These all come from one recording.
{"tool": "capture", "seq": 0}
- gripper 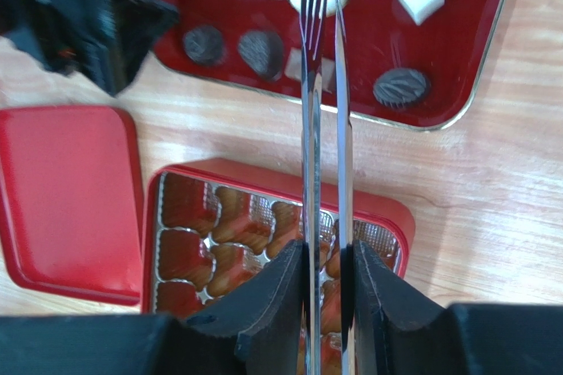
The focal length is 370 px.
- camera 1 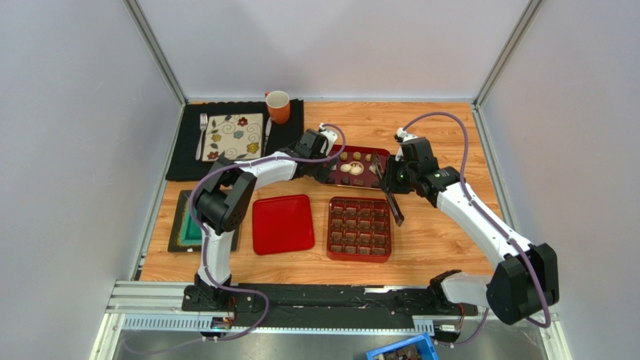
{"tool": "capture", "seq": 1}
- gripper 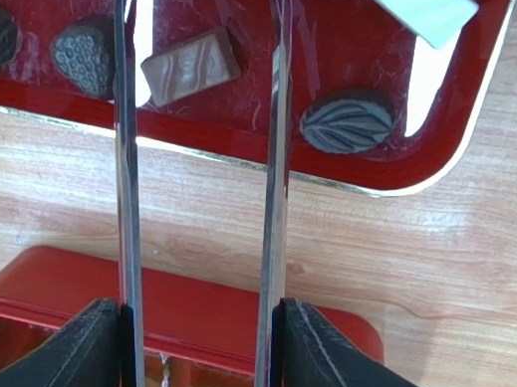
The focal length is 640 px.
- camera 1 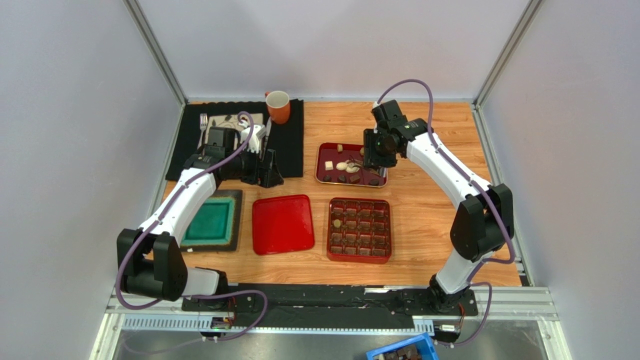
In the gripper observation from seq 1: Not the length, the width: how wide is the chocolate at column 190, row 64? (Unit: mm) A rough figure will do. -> 20
